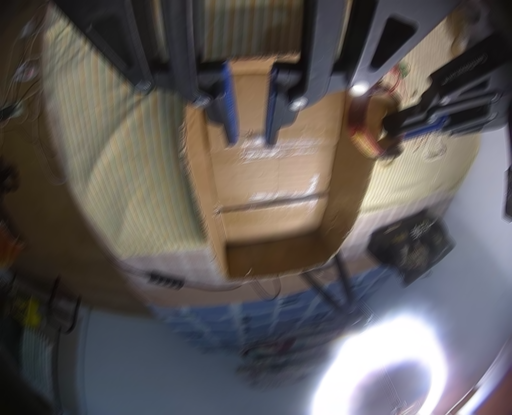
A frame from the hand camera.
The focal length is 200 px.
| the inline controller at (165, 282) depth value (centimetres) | 33 |
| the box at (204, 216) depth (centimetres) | 19 |
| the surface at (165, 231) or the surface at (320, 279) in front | surface at (165, 231) |
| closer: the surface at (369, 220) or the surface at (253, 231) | surface at (253, 231) |
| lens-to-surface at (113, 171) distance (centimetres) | 19 |
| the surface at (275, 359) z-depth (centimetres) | 71 |
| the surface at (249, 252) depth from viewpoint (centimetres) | 29 |
